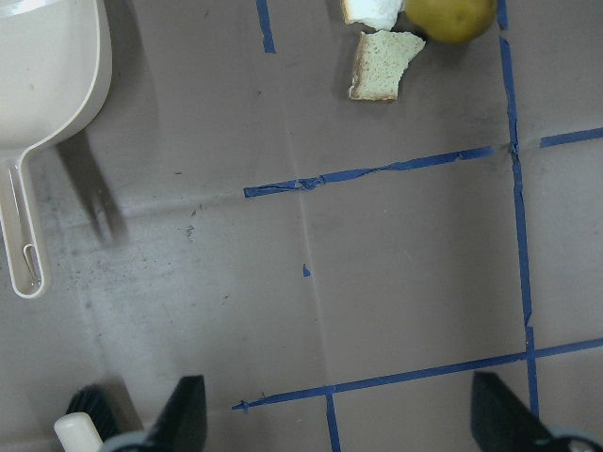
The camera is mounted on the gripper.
closer one? the spot at pixel (23, 264) / the spot at pixel (312, 372)
A) the spot at pixel (312, 372) B) the spot at pixel (23, 264)
B

Could you estimate how far the spot at pixel (308, 379) is from the camera?
A) 0.301 meters B) 0.500 meters
B

Using depth, how far is the spot at pixel (186, 345) from the spot at pixel (473, 361)?
A) 0.699 meters B) 0.327 meters
B

how far is it the spot at pixel (466, 176) to the spot at pixel (312, 372)
A) 0.276 meters B) 0.408 meters
A

I'd like the distance from the camera to the spot at pixel (466, 176).
A) 1.471 meters B) 0.829 meters C) 0.467 meters D) 2.610 meters
C

